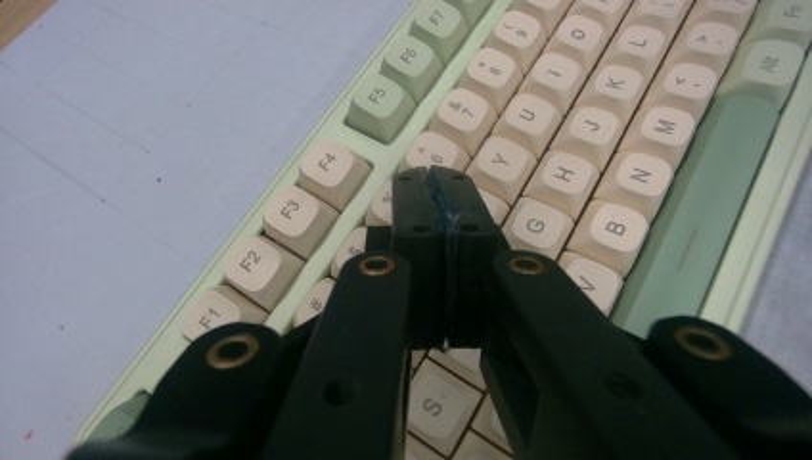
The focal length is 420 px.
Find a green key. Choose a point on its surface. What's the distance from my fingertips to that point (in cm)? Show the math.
Where the fingertips would meet: pixel (424, 212), depth ≈ 10.8 cm
Green key: pixel (382, 108), depth ≈ 13.6 cm
Forward = object depth - fingertip depth = 13.6 - 10.8 = 2.8 cm
Right of the fingertips ≈ -1.3 cm
Down from the fingertips ≈ -3.5 cm
Total distance = sqrt(forward^2 + right^2 + down^2) = sqrt(2.8^2 + (-1.3)^2 + (-3.5)^2) = 4.7 cm
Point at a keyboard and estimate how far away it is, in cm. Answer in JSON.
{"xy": [615, 110], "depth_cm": 13.0}
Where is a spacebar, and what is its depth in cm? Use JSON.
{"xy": [669, 278], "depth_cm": 10.9}
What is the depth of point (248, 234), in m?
0.13
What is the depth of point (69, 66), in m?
0.24
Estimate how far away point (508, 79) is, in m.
0.14
